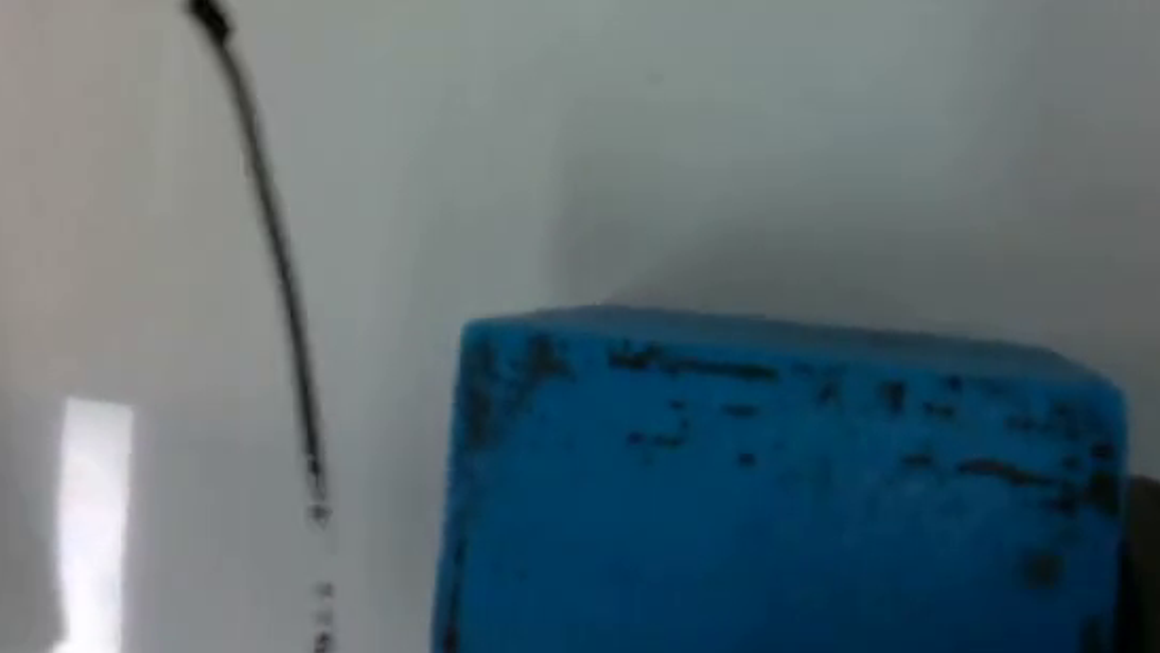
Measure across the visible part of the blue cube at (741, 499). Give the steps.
True size ≈ 5.4 cm
Edge pixels: (446, 499), (1122, 499)
Size in pixels = 1122 − 446 = 676 px
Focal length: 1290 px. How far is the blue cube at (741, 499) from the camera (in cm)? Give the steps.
Distance from the camera = focal length × true size / size in pixels = 1290 × 5.4 / 676 = 10.3 cm
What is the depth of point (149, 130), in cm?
17.0
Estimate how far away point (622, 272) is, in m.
0.16
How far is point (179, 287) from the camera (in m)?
0.17
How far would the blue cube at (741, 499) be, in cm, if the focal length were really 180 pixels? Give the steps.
Distance from the camera = focal length × true size / size in pixels = 180 × 5.4 / 676 = 1.4 cm
